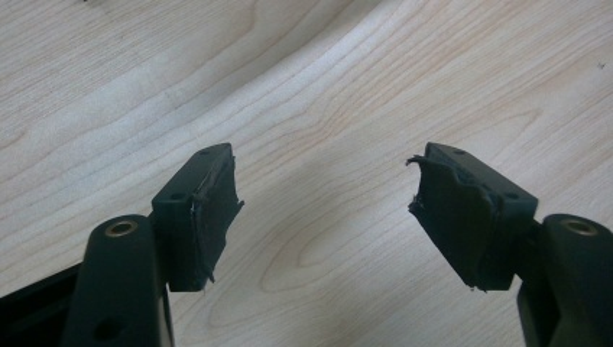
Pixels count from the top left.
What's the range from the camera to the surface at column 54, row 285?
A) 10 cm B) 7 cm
B)
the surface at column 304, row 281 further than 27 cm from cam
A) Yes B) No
B)
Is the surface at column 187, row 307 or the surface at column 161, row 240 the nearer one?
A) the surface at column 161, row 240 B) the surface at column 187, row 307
A)
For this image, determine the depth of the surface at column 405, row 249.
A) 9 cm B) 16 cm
B)
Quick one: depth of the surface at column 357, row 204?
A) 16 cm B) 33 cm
A)
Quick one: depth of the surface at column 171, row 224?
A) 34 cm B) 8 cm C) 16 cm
B)
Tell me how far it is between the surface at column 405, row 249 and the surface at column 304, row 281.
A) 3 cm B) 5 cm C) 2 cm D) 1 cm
B)
